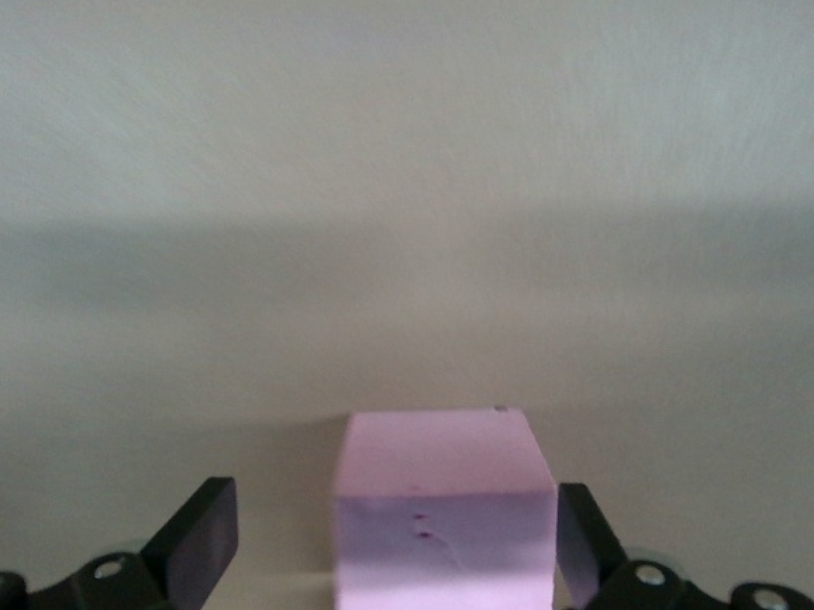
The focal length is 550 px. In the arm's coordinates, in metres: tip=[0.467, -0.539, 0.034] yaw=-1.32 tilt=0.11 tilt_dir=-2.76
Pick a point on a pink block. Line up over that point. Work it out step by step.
Pink block: pixel (445, 516)
Spot straight below the gripper: (398, 511)
Offset right in the image ≈ 0.015 m
Offset up in the image ≈ 0.005 m
Image right, in the arm's axes = (cos(yaw), sin(yaw)) = (cos(-1.32), sin(-1.32)) = (0.248, -0.969)
Image up, in the arm's axes = (-sin(yaw), cos(yaw)) = (0.969, 0.248)
Move = offset right * image right + offset up * image up = 0.015 * (0.248, -0.969) + 0.005 * (0.969, 0.248) = (0.009, -0.013) m
Goal = tip + move = (0.467, -0.539) + (0.009, -0.013) = (0.476, -0.552) m
Distance to move = sqrt(0.009^2 + (-0.013)^2) = 0.016 m
Lined up already (within 0.02 m)? 0.016 < 0.02, so yes
